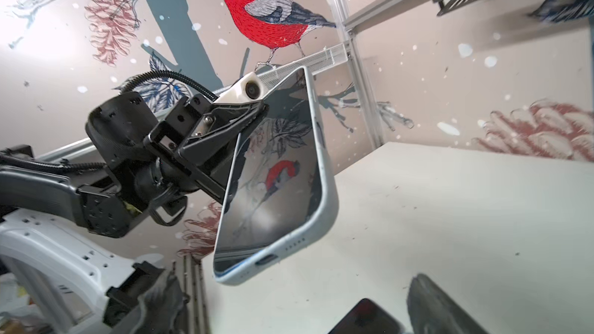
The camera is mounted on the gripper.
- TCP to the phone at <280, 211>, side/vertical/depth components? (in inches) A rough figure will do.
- 0 in left, 0 in up and 1 in forward
